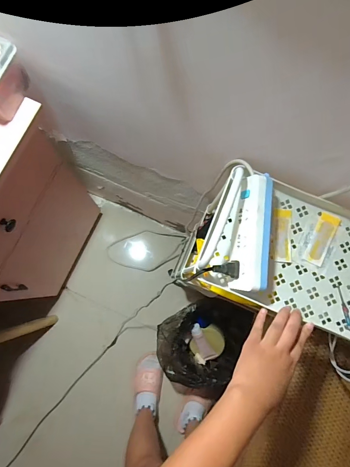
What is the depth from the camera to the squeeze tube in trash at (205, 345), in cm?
104.6
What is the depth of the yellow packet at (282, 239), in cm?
48.7
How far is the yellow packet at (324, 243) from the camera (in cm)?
48.7
